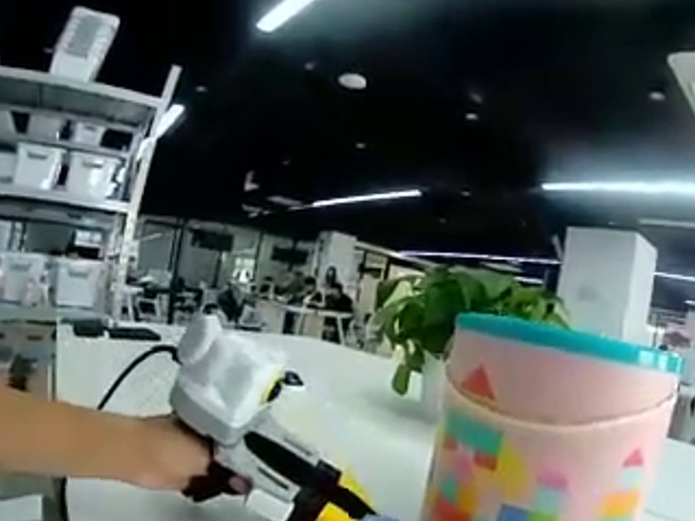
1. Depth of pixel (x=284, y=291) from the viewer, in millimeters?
6339 mm
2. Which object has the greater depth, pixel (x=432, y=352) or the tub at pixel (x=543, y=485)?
Pixel (x=432, y=352)
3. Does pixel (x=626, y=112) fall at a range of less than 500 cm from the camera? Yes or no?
Yes
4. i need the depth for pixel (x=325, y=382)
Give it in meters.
1.05 m
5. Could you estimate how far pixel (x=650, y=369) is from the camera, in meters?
0.25 m
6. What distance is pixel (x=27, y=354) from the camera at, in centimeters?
211 cm
